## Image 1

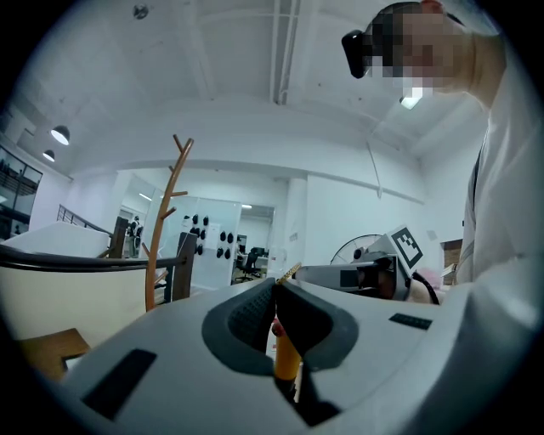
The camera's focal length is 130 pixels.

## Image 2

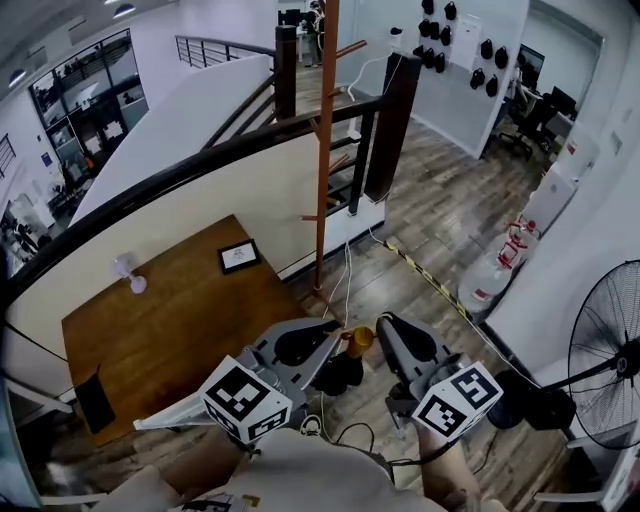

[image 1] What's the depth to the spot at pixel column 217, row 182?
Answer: The spot at pixel column 217, row 182 is at a depth of 3.43 m.
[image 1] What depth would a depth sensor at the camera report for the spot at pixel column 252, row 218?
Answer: The spot at pixel column 252, row 218 is at a depth of 5.72 m.
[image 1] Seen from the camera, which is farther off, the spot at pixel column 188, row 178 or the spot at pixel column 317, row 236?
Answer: Between the spot at pixel column 317, row 236 and the spot at pixel column 188, row 178, the one that lies farther from the camera is the spot at pixel column 188, row 178.
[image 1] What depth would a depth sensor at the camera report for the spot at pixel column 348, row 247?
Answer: The distance between the lens and the spot at pixel column 348, row 247 is 1.03 m.
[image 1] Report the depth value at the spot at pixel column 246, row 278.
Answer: The spot at pixel column 246, row 278 appears at a camera distance of 4.20 m.
